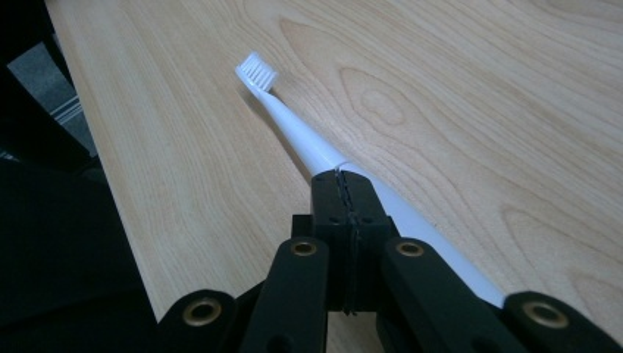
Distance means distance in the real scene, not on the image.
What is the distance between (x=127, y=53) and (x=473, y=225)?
0.741 ft

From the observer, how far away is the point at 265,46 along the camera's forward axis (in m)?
0.182

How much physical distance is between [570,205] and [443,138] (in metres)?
0.050

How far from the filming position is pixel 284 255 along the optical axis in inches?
2.75

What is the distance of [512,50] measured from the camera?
145 millimetres

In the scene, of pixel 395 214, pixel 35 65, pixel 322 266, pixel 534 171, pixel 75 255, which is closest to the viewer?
pixel 322 266

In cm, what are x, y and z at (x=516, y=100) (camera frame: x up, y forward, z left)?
(3.2, 13.4, -8.7)

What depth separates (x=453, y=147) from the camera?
0.431ft

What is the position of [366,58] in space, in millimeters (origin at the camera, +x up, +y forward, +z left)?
(60, 162, -28)

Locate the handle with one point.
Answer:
(432, 236)

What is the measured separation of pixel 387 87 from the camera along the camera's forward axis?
0.152m

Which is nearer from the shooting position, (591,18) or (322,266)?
(322,266)

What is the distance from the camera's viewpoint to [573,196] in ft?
0.372

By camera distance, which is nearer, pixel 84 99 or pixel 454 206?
pixel 454 206

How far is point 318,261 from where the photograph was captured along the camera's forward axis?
6.8 centimetres

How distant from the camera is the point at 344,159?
130mm

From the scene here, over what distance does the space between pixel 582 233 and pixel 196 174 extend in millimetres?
157

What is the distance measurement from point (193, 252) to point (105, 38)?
180mm
